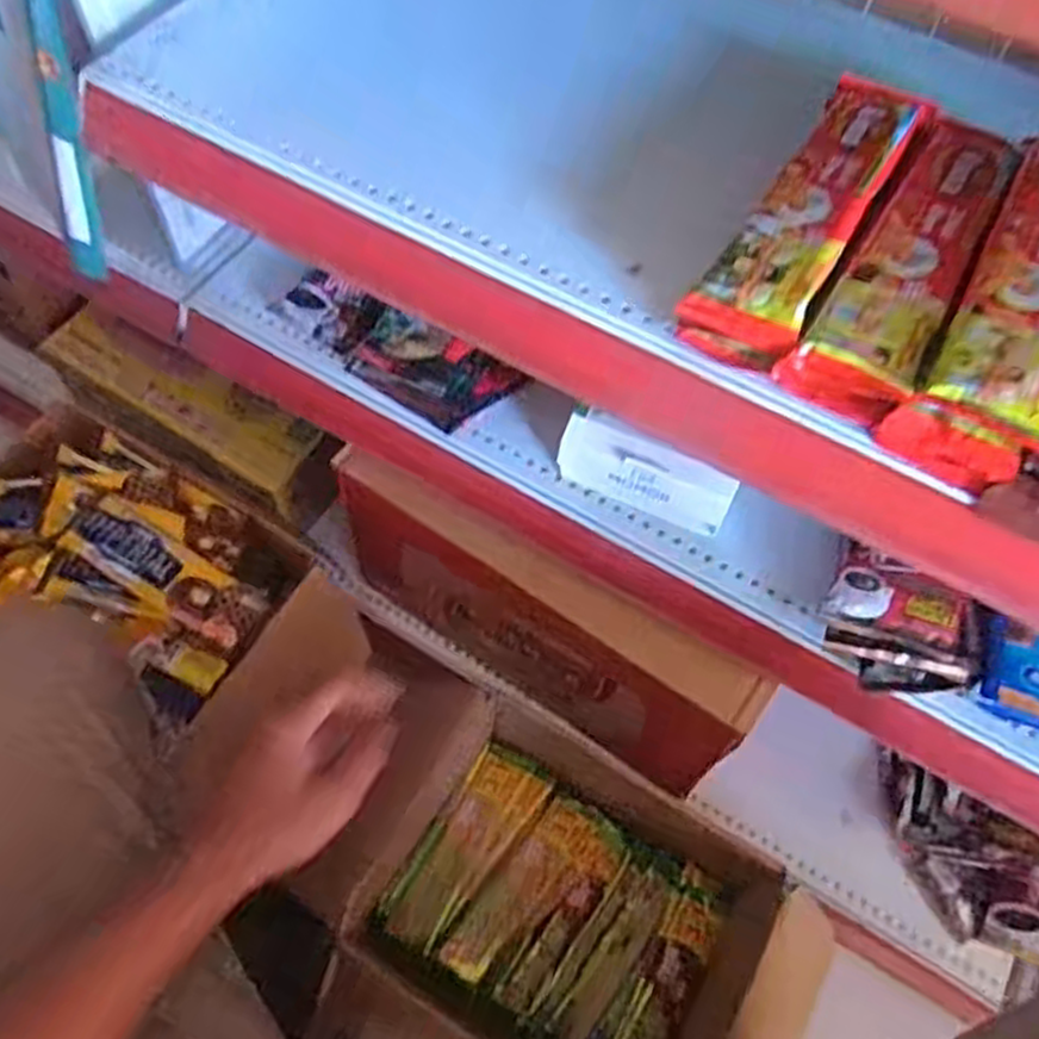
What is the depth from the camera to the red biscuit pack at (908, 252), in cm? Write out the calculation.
Edges: (994, 135), (822, 408)
Real size across the view ≈ 16.4 cm
Size in pixels = √((994 − 822)² + (408 − 135)²) = 323 px
Focal length ≈ 870 px
Distance = focal length × real size / size in pixels = 870 × 16.4 / 323 = 44.2 cm
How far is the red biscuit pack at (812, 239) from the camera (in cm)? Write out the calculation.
Edges: (878, 84), (716, 359)
Real size across the view ≈ 16.9 cm
Size in pixels = √((878 − 716)² + (359 − 84)²) = 319 px
Distance = focal length × real size / size in pixels = 870 × 16.9 / 319 = 46.1 cm
